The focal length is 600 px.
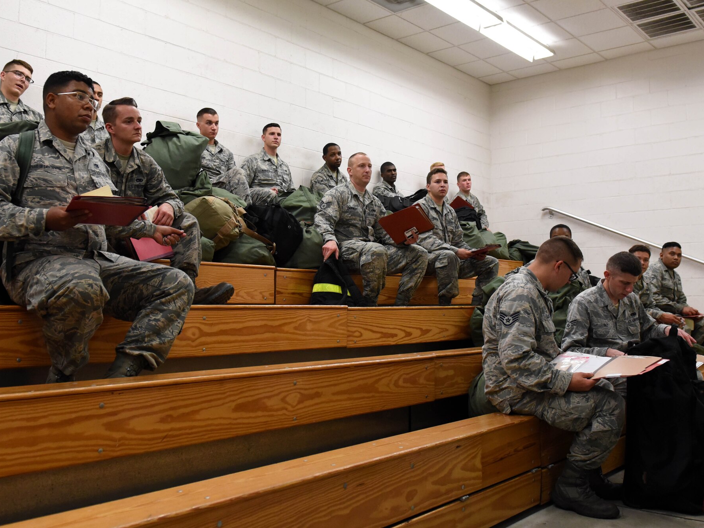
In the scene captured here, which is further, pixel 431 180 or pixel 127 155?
pixel 431 180

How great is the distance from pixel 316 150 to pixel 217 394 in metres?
4.01

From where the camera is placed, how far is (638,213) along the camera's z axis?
6.62 meters

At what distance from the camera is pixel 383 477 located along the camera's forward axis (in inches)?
65.1

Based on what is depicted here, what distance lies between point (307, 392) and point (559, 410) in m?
0.95

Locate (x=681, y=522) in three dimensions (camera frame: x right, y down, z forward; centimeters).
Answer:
(120, 94, 219)

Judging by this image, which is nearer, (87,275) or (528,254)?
(87,275)

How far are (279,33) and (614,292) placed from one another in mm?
3723

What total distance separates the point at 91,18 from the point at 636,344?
3825mm

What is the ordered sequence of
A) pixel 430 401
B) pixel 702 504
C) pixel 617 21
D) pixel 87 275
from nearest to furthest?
pixel 87 275 < pixel 702 504 < pixel 430 401 < pixel 617 21

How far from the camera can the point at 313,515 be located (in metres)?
1.46

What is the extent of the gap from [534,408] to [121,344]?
1.51 metres

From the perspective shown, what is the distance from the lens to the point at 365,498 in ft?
5.24

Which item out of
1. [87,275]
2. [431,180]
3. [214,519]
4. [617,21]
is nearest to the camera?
[214,519]

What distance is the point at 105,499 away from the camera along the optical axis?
1.56 m

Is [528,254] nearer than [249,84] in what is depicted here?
No

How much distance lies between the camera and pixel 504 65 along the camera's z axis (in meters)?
7.14

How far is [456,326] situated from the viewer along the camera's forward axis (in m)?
3.58

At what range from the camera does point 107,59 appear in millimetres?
4042

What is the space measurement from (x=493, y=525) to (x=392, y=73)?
17.1 feet

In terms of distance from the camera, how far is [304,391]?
2.07 meters

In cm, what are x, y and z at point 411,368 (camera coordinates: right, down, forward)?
(25, 44, 252)

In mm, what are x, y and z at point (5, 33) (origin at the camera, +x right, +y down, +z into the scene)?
(-2094, -1393, 3554)
